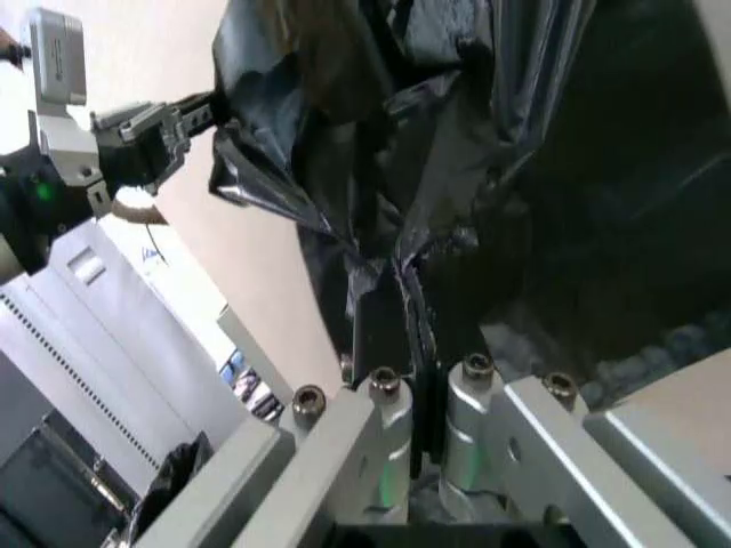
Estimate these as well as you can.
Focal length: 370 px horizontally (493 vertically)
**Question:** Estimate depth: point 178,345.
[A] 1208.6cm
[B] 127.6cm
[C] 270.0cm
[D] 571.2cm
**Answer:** [B]

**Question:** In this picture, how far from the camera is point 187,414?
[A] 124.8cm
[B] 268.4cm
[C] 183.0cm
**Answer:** [A]

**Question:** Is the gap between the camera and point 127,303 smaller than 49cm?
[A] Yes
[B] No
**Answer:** [B]

